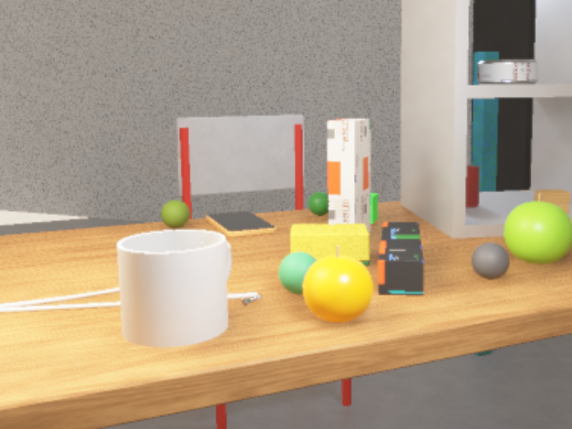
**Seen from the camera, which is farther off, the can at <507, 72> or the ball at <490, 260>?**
the can

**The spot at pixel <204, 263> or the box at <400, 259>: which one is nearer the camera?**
the spot at pixel <204, 263>

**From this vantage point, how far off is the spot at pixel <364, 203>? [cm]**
92.3 cm

